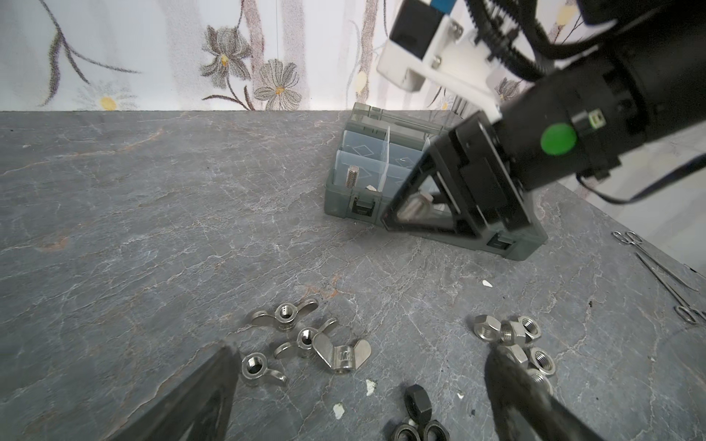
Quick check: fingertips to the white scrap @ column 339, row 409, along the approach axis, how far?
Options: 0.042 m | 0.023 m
0.042 m
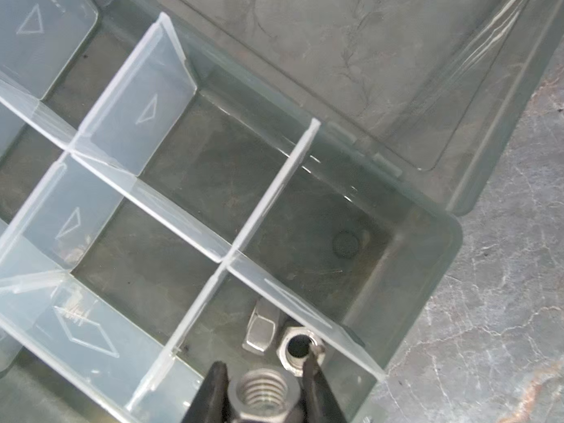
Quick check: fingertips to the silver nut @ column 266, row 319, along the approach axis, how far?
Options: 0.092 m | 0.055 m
0.055 m
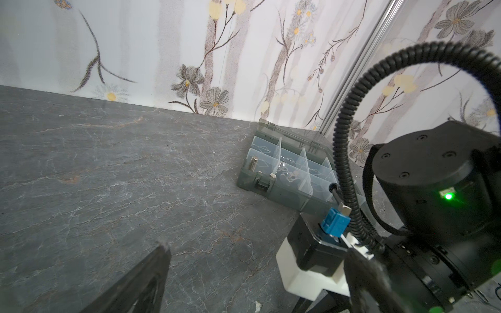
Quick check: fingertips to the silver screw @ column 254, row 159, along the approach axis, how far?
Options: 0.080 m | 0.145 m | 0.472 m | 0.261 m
0.261 m
